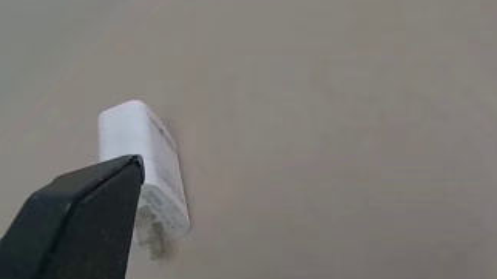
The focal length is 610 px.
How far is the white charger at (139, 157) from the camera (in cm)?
23.8
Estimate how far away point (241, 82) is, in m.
0.277
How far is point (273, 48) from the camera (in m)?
0.284
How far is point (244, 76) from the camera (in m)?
0.278
